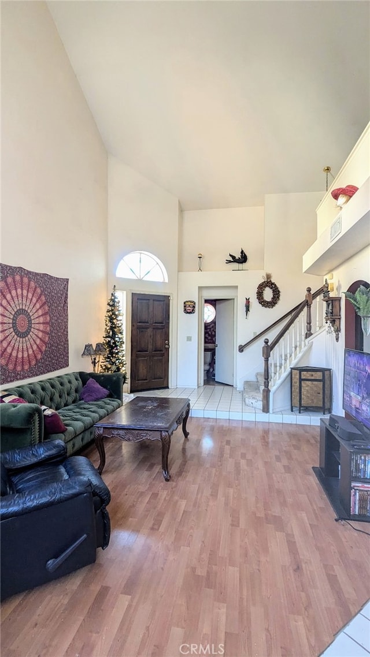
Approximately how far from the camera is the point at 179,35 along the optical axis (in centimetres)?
400

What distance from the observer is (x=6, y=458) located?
2211mm

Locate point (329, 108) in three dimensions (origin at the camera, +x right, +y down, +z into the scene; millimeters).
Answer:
(2167, -3313, 4445)

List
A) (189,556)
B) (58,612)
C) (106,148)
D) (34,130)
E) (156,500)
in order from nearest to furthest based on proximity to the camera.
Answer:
(58,612)
(189,556)
(156,500)
(34,130)
(106,148)

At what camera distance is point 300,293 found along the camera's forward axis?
6355 mm

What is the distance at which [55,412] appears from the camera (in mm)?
3129

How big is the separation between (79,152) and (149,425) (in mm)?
4617

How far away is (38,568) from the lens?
1.68 metres

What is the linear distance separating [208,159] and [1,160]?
3.87 metres

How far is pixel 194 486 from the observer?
2.80 meters

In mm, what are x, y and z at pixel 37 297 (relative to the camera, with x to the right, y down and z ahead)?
(-1937, -415, 3896)

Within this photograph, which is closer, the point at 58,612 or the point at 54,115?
the point at 58,612

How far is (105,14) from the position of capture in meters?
3.97

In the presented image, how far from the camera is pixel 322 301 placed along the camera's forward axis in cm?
544

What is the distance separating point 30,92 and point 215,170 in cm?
349

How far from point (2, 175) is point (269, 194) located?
5.19 meters

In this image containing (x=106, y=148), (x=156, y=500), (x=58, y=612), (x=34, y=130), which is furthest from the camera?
(x=106, y=148)

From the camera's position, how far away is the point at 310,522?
7.50 ft

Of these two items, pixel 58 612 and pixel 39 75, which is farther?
pixel 39 75

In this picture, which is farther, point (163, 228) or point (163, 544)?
point (163, 228)

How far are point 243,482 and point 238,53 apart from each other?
5381 millimetres

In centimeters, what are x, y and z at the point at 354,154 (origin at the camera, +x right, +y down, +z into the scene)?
(192, -198, 335)

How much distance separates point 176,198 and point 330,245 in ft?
14.2
